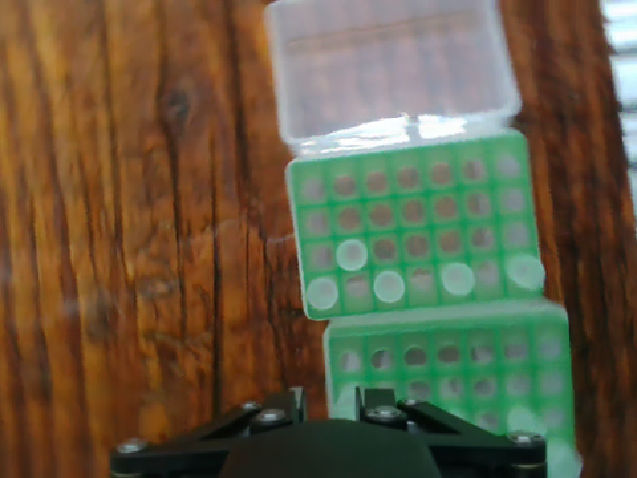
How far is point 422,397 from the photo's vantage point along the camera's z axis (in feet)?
0.992

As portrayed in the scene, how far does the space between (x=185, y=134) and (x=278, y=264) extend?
119 millimetres

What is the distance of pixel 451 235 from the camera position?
0.991 feet

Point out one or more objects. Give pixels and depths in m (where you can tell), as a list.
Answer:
- clear lid (390, 67)
- wooden tabletop (85, 199): 0.459 m

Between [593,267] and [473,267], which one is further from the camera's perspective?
[593,267]

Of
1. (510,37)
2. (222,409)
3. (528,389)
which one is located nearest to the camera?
(528,389)

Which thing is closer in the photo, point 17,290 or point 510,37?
point 510,37

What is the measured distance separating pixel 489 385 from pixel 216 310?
0.739ft

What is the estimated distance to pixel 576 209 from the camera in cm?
42.9

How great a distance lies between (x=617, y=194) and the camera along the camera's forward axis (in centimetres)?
42.6

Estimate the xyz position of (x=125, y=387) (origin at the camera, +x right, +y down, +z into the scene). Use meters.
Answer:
(-0.146, 0.112, 0.463)

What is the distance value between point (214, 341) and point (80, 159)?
0.557 feet

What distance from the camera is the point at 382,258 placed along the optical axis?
304mm

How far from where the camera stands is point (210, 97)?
44.8cm

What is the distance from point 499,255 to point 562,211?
0.521ft

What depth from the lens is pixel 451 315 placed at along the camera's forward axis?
30.0cm

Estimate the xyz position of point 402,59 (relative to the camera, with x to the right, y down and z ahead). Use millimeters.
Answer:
(56, -120, 399)

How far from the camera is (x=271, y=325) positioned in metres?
0.452
